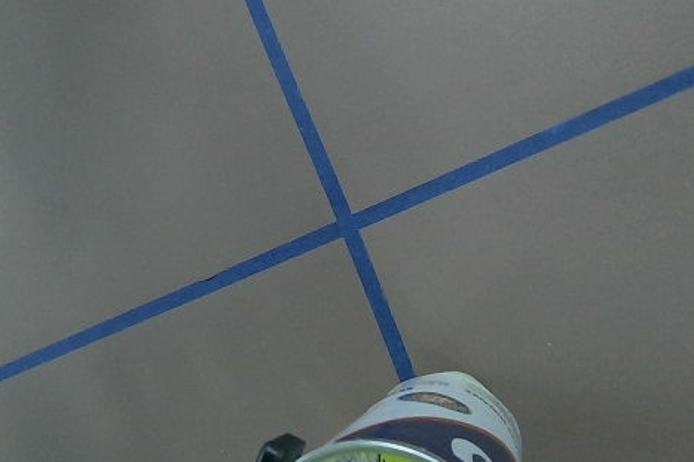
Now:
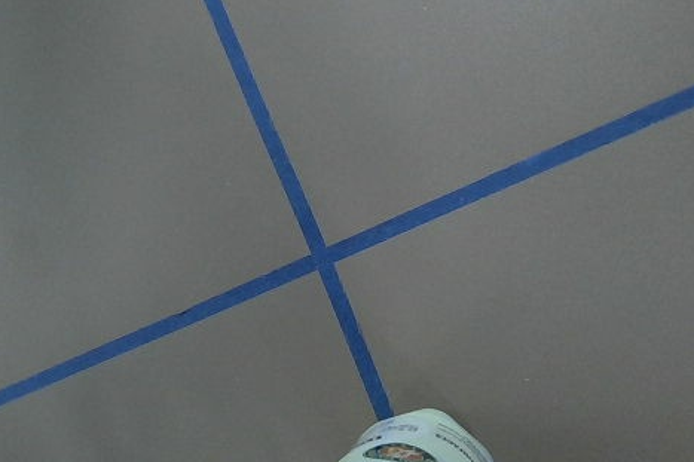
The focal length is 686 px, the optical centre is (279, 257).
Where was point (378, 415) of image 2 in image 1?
[400, 377]
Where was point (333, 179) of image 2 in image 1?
[360, 147]
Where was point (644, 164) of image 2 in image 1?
[670, 131]
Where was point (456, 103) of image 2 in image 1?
[483, 71]
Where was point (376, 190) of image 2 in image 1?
[402, 158]
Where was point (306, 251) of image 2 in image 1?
[332, 218]
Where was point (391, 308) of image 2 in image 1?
[415, 274]
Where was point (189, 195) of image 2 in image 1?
[217, 163]
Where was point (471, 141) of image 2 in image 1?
[498, 110]
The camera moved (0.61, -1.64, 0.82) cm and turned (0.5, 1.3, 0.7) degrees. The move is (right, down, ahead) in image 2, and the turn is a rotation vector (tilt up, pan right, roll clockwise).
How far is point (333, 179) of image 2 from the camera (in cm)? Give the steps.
Same point in image 1: (360, 147)
Lens distortion: small
Corrected for the turn = (360, 147) rotated by (-0.5, -1.3, -0.7) degrees = (343, 153)
Parallax in y = 153 - 179 = -26 px
Pixels from centre = 153 - 257 = -104 px
Depth = (focal length * move down - pixels from centre * move ahead) / parallax = (686 * (-1.64) - (-104) * 0.82) / (-26) = (-1125.04 - (-85.28)) / (-26) = -1039.76 / (-26) = 40.0 cm
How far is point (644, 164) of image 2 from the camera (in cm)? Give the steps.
Same point in image 1: (670, 131)
Lens distortion: small
Corrected for the turn = (670, 131) rotated by (-0.5, -1.3, -0.7) degrees = (648, 134)
Parallax in y = 134 - 164 = -30 px
Pixels from centre = 134 - 257 = -123 px
Depth = (focal length * move down - pixels from centre * move ahead) / parallax = (686 * (-1.64) - (-123) * 0.82) / (-30) = (-1125.04 - (-100.86)) / (-30) = -1024.18 / (-30) = 34.1 cm
